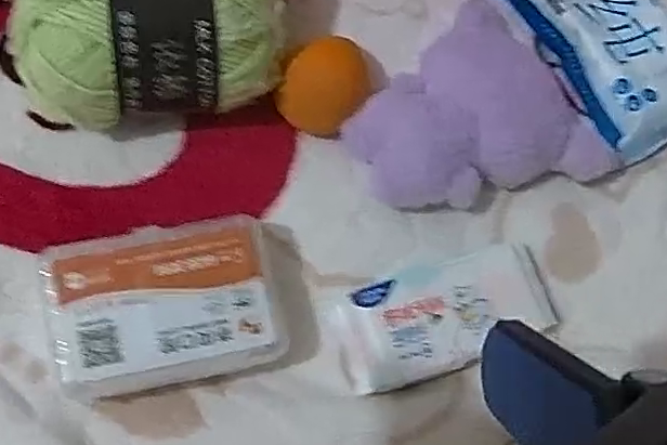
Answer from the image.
If the photo were rotated a quarter turn clockwise, would the purple plush end up nearer the top or bottom?
1: top
2: bottom
Answer: 2
Starting from the middle of the photo, should the arm slide left or right to avoid the purple plush?
1: left
2: right
Answer: 1
